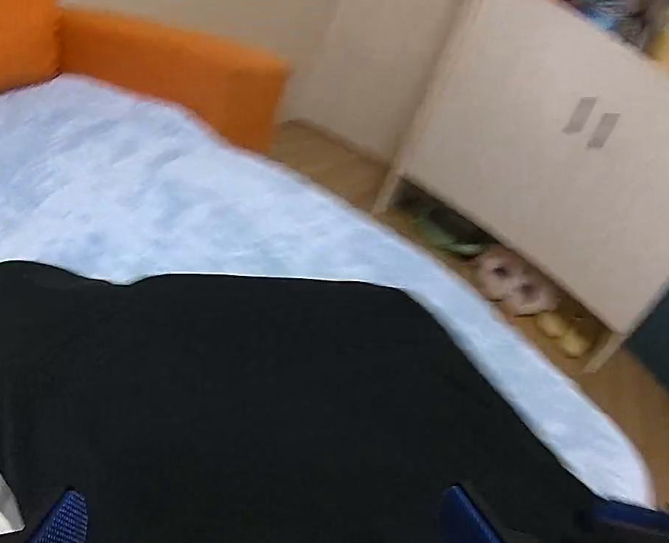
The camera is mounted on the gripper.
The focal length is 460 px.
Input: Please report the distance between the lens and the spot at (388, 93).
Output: 1.945 m
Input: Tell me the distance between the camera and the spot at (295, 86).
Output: 2.141 m
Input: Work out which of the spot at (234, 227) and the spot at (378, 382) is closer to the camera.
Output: The spot at (378, 382)
